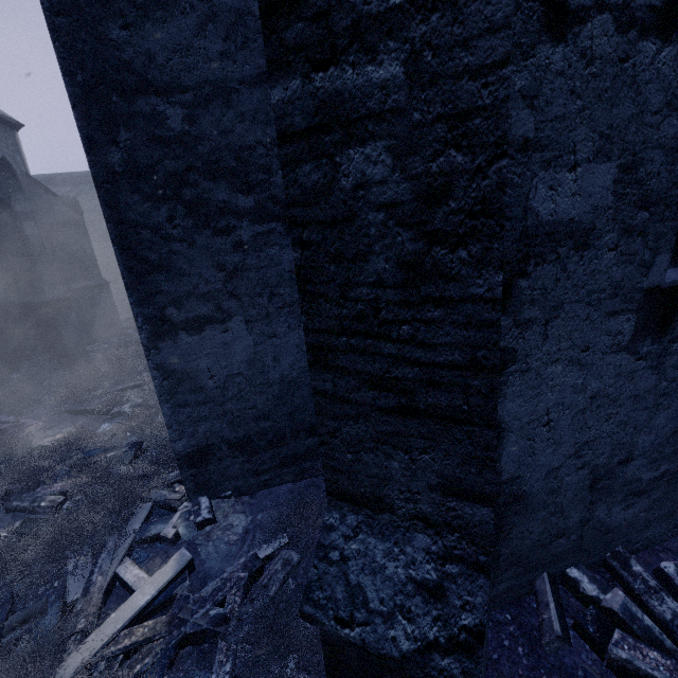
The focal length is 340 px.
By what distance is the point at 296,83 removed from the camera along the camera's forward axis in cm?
94

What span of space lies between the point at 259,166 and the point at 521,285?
9.86 ft

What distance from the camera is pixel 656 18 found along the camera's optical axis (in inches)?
76.1

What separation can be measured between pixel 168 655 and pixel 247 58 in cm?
560

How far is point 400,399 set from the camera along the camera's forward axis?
3.53 feet

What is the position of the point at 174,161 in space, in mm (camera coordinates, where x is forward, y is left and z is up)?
(3523, 1712, 1844)

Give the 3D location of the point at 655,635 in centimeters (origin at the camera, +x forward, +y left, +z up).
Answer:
(255, -238, -223)

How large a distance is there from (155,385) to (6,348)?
8996 mm

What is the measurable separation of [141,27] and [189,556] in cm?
534

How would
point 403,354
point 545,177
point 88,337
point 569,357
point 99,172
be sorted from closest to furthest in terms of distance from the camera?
point 403,354
point 545,177
point 569,357
point 99,172
point 88,337

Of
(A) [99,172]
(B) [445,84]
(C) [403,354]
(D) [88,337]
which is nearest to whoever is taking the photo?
(B) [445,84]

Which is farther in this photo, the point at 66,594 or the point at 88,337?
the point at 88,337

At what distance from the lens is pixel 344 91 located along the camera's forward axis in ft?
2.92

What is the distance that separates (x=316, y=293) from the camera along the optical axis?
1104 millimetres

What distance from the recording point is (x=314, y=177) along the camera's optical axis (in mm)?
994

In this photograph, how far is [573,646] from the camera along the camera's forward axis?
279 centimetres

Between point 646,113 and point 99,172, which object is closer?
point 646,113

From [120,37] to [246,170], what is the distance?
1.51m

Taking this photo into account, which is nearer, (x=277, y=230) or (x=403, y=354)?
(x=403, y=354)

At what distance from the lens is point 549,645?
107 inches

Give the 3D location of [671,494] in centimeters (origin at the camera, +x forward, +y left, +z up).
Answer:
(331, -325, -152)

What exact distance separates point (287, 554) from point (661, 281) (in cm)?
413

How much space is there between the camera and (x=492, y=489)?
103cm
